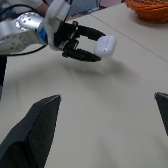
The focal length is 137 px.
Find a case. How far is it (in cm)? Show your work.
Location: (105, 45)
Endpoints: (100, 57), (110, 35)
Apparent span = sqrt((110 - 100)**2 + (57 - 35)**2) = 24 px
Physical span ~ 5.5 cm
Depth = focal length * physical span / apparent span = 137 * 5.5 / 24 = 31.4 cm
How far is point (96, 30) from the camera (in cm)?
32.7
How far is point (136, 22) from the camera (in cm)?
51.9
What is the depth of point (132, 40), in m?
0.421
